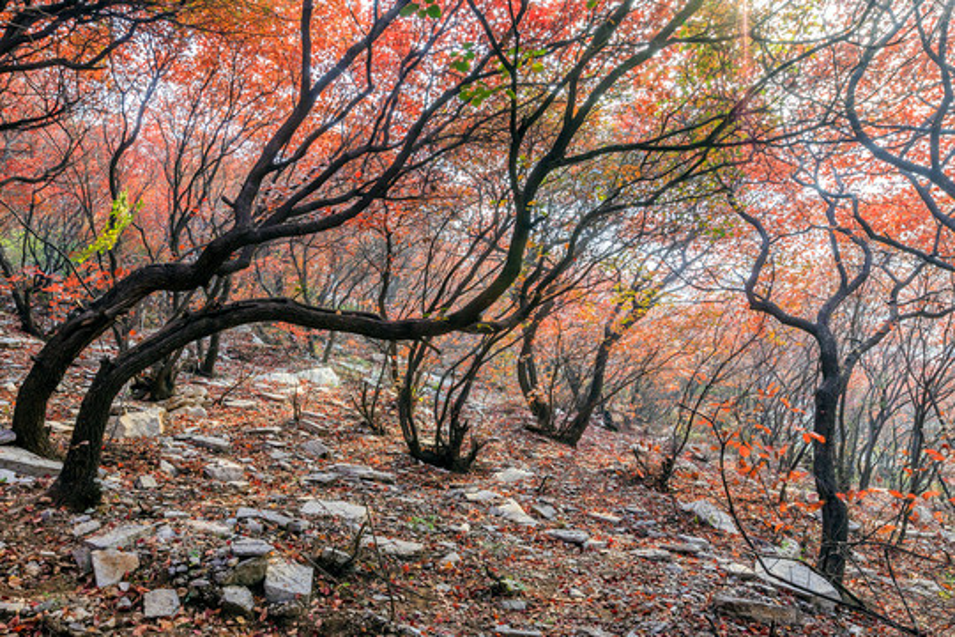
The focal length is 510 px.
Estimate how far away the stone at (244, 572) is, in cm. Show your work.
Edge pixels: (228, 573), (265, 573)
Actual size: about 24.1 cm
Apparent size = 265 - 228 = 37 px
Depth = focal length * actual size / apparent size = 510 * 24.1 / 37 = 332.2 cm
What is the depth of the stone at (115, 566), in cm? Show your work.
Edge pixels: (91, 563), (139, 563)
Actual size: about 29.8 cm
Apparent size = 139 - 91 = 48 px
Depth = focal length * actual size / apparent size = 510 * 29.8 / 48 = 316.6 cm
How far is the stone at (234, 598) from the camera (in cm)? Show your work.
Edge pixels: (218, 601), (254, 601)
Actual size: about 21.6 cm
Apparent size = 254 - 218 = 36 px
Depth = focal length * actual size / apparent size = 510 * 21.6 / 36 = 306.0 cm
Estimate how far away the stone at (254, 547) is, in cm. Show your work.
Edge pixels: (230, 548), (274, 548)
Actual size: about 30.8 cm
Apparent size = 274 - 230 = 44 px
Depth = focal length * actual size / apparent size = 510 * 30.8 / 44 = 357.0 cm
